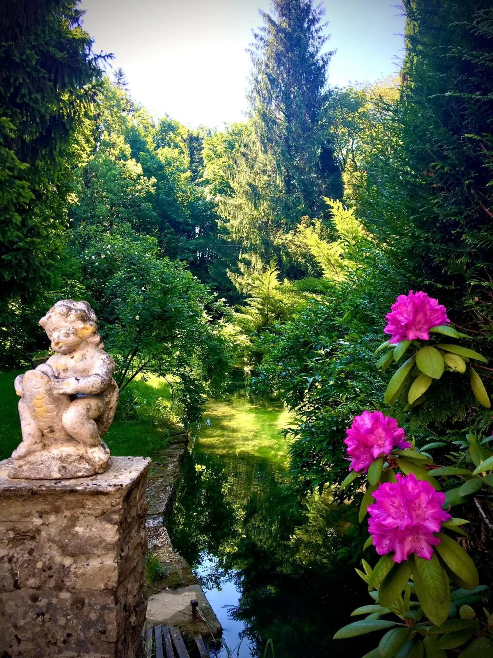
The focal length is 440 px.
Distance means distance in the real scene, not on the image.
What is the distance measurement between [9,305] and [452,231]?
6.80 m

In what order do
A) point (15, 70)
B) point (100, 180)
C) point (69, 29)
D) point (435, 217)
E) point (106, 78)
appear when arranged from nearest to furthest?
point (435, 217) → point (15, 70) → point (69, 29) → point (106, 78) → point (100, 180)

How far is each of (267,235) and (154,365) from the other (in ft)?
42.1

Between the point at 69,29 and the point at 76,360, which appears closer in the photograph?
the point at 76,360

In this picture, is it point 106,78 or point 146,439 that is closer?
point 146,439

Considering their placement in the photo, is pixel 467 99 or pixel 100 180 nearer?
pixel 467 99

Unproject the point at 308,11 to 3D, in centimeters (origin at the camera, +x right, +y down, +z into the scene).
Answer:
(278, -1416, 1970)

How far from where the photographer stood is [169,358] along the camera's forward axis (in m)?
7.89

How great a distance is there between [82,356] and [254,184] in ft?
61.0

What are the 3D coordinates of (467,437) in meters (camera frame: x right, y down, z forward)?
(0.77, 0.38, 1.54)

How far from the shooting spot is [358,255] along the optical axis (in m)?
4.49

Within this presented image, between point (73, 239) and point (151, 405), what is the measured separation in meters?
4.54

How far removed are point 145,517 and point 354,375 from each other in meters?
1.96

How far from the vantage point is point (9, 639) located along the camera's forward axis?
200 cm

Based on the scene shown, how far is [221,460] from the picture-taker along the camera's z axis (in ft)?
24.3

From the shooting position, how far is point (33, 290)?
21.3 ft

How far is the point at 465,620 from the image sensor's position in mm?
1217

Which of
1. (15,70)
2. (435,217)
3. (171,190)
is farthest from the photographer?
(171,190)

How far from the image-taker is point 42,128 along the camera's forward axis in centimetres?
666

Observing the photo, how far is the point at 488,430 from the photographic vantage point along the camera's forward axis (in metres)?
2.16

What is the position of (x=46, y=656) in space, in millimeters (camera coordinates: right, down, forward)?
(-907, 1487, 2008)

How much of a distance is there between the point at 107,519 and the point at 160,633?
4.92 ft

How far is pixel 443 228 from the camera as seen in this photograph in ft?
8.68
